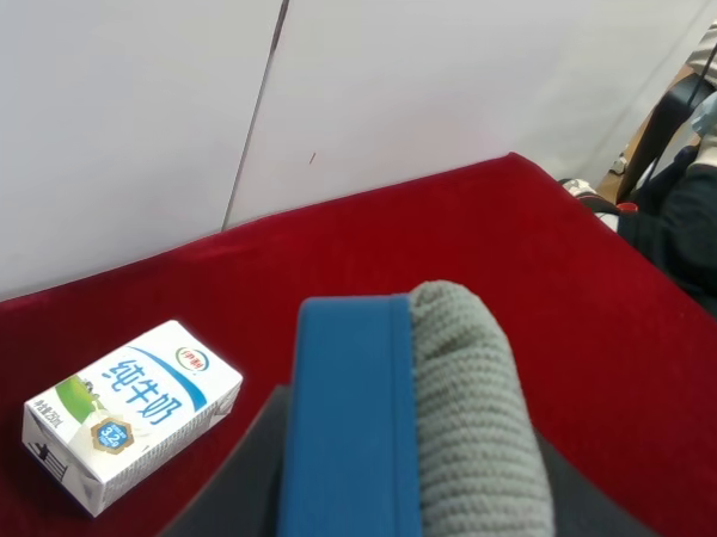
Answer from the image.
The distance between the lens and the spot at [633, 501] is 21.5 in.
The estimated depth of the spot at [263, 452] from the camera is 3.7 in.
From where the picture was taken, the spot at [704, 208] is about 45.1 in away.
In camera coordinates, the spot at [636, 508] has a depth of 21.3 in.
